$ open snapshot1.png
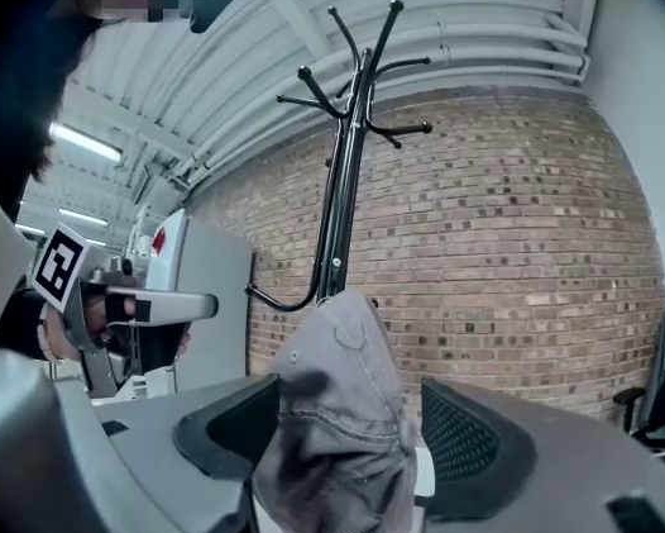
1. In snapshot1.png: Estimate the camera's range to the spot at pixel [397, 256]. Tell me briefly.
Estimated at 89.6 centimetres.
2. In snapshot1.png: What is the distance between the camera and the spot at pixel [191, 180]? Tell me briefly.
Approximately 197.2 centimetres.
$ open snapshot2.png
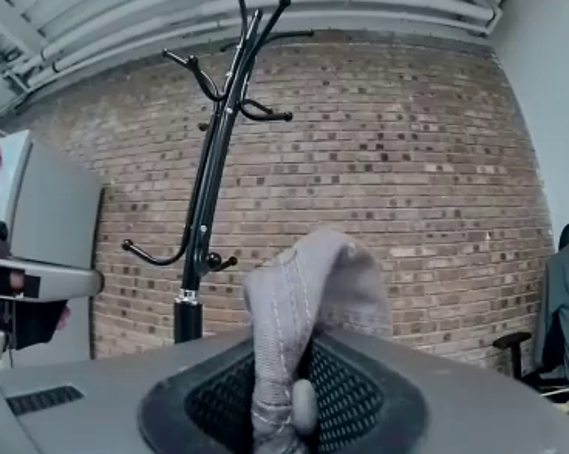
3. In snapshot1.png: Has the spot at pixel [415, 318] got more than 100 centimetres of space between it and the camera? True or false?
False
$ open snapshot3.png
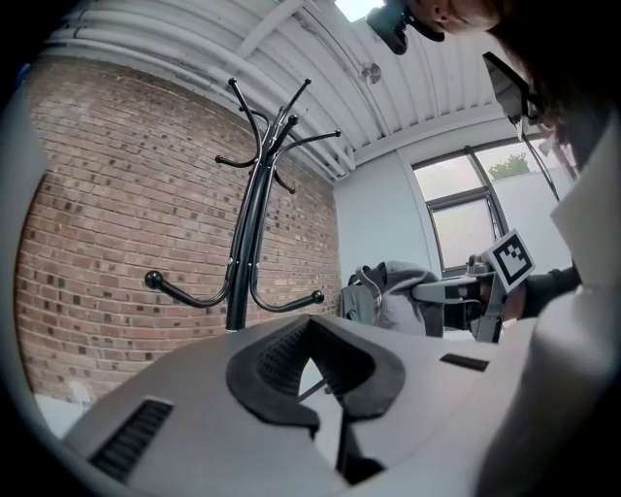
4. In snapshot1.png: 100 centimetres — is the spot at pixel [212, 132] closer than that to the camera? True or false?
False
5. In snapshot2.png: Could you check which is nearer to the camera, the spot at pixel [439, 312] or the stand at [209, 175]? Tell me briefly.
the stand at [209, 175]
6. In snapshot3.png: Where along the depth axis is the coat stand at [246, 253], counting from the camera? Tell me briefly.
About 23.7 centimetres from the camera.
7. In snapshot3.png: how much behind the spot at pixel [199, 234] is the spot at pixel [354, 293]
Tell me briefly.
Depth difference is 78.5 centimetres.
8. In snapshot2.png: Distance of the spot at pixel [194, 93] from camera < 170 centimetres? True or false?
True
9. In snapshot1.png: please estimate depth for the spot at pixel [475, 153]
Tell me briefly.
It's roughly 79.9 centimetres from the lens.
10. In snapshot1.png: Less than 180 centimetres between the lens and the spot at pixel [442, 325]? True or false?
True
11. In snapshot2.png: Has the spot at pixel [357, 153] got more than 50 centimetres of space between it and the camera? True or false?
True
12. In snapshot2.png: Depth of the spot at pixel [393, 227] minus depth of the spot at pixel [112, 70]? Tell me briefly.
Depth difference is -38.4 centimetres.
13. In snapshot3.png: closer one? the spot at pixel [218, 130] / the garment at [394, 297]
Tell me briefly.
The garment at [394, 297] is the nearer one.
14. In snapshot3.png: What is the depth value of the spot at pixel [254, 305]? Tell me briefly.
That's 91.7 centimetres.
